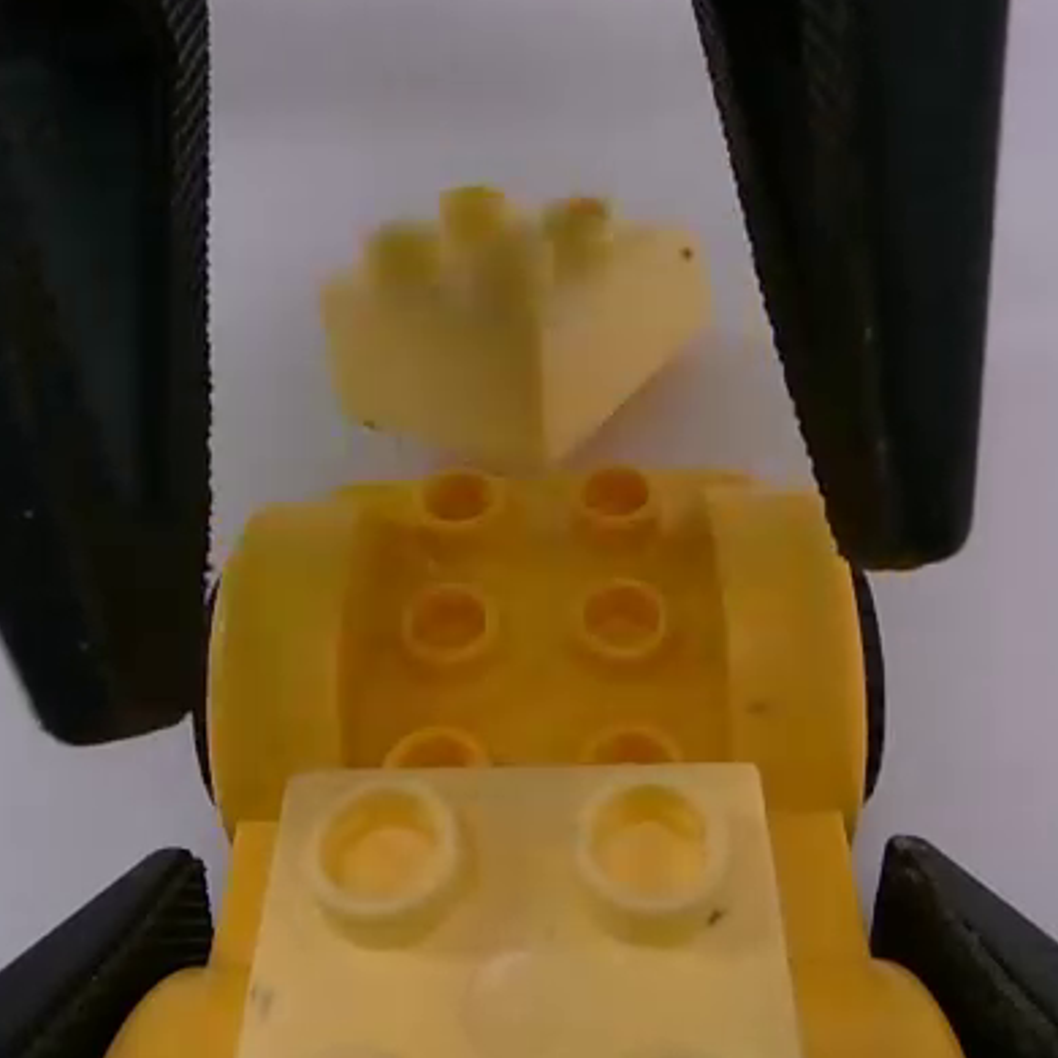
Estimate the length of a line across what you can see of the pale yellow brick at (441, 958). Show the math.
Actual size ≈ 3.2 cm
Edges: (253, 958), (788, 958)
Apparent size = 788 − 253 = 535 px
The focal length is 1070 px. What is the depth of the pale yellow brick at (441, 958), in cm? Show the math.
Distance = focal length × actual size / apparent size = 1070 × 3.2 / 535 = 6.4 cm
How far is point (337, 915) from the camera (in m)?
0.063
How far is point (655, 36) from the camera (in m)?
0.241
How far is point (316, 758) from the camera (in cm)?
8.8
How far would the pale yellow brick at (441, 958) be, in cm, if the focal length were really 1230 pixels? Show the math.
Distance = focal length × actual size / apparent size = 1230 × 3.2 / 535 = 7.4 cm
